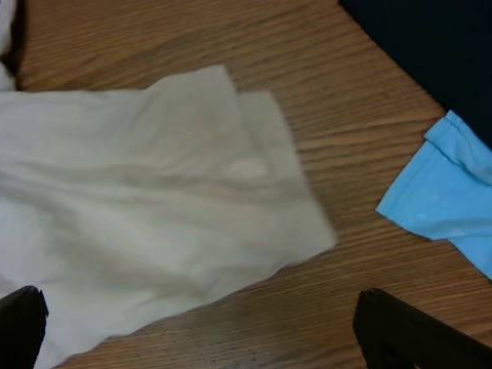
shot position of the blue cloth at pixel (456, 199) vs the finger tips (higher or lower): higher
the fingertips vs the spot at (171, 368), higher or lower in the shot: higher
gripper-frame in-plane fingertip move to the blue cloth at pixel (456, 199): right 19.8 cm, then down 4.7 cm
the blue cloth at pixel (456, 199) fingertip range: 25.7 cm
